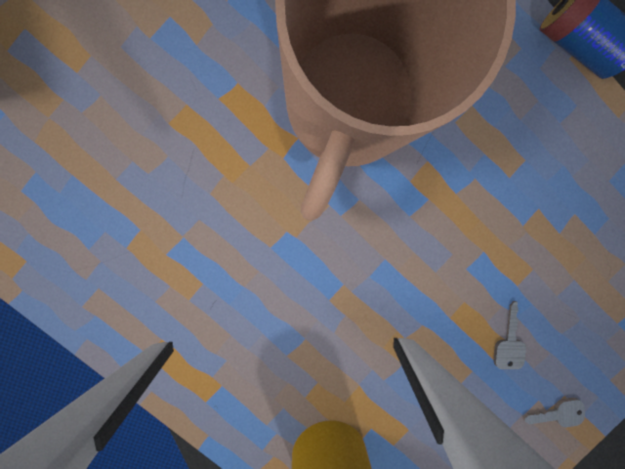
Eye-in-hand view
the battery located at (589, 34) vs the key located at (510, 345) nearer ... the battery
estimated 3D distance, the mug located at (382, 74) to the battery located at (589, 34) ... 5 inches
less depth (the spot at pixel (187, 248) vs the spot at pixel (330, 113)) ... the spot at pixel (330, 113)
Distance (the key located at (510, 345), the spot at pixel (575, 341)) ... 2 inches
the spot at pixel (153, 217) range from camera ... 7 inches
